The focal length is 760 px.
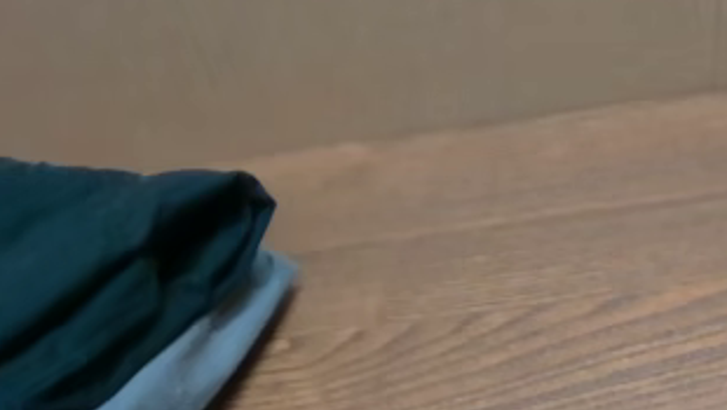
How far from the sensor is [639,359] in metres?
0.34

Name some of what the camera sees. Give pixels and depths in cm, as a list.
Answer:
- grey garment (202, 376): 34.5 cm

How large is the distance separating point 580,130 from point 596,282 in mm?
204

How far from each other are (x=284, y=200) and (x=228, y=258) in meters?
0.19

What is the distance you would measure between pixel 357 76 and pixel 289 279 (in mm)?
227

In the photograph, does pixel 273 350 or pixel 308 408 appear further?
pixel 273 350

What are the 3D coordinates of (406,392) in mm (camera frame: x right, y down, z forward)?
(21, 88, 354)

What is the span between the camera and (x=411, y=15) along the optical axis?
0.58 m

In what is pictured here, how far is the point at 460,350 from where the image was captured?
1.224 ft

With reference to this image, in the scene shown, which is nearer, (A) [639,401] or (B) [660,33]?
(A) [639,401]

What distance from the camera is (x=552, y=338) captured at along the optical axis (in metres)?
0.36

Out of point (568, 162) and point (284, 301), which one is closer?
point (284, 301)

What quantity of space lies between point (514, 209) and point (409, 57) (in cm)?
17.4

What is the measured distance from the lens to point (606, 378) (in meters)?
0.33

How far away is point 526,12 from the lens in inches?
22.53

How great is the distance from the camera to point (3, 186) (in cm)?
38.9

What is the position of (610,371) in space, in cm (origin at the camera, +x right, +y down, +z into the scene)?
(11.4, 7.7, 33.7)

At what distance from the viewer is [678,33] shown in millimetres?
572
